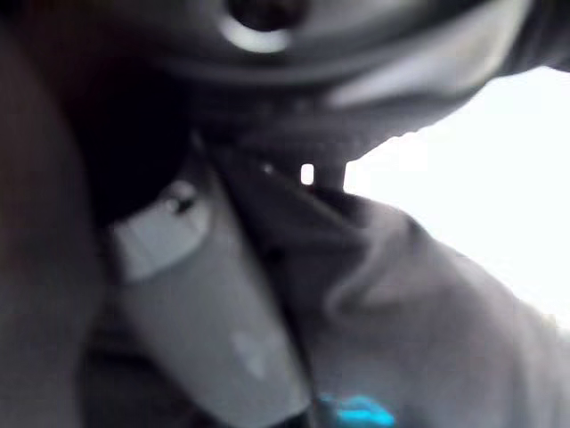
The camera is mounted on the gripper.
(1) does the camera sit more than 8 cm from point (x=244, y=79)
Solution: Yes.
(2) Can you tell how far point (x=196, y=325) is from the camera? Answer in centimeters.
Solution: 10.6 cm.
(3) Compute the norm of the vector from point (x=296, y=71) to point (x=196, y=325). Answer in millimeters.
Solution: 137 mm.
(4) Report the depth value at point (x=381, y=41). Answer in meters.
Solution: 0.154 m.
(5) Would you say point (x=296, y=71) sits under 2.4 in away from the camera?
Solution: No.
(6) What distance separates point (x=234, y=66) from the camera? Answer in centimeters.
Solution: 13.5 cm.
